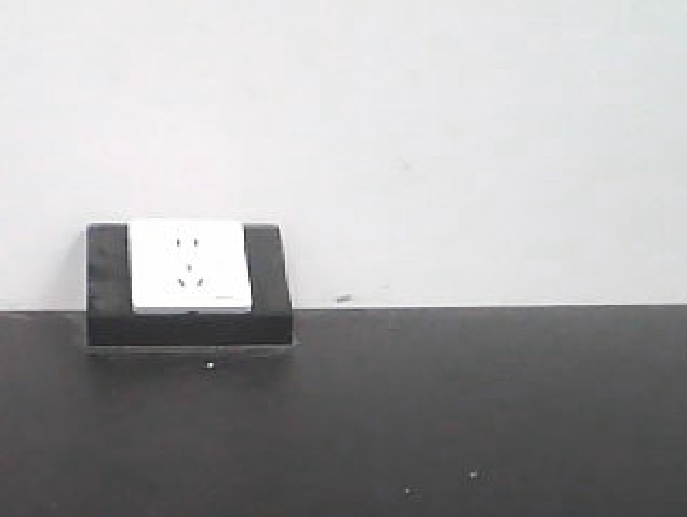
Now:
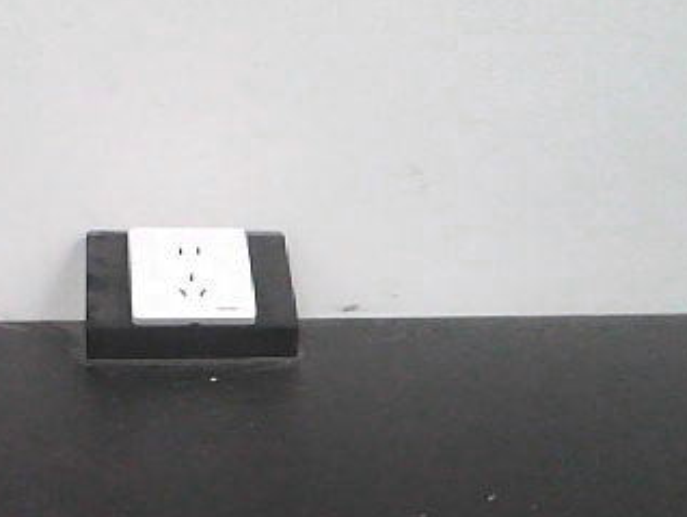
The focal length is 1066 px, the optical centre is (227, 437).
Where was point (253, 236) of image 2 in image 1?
[250, 229]
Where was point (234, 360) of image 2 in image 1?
[230, 347]
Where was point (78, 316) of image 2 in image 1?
[80, 306]
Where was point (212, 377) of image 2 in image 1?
[209, 363]
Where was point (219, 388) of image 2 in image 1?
[216, 374]
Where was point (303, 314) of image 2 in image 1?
[297, 304]
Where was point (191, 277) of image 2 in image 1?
[189, 268]
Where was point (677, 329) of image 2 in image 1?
[659, 319]
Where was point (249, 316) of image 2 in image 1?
[245, 305]
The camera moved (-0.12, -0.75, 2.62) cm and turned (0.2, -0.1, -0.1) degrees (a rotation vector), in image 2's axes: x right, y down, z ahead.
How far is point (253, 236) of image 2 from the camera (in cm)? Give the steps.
In image 1: (250, 229)
Lens distortion: small
Without the rotation = (250, 229) rotated by (-0.2, 0.1, 0.1) degrees = (252, 233)
Shift in y = 233 - 236 = -3 px, too small to triangulate
Depth ≈ 78.4 cm
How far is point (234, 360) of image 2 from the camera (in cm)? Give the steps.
In image 1: (230, 347)
Lens distortion: small
Without the rotation = (230, 347) rotated by (-0.2, 0.1, 0.1) degrees = (232, 351)
Shift in y = 351 - 360 = -9 px, too small to triangulate
Depth ≈ 74.0 cm
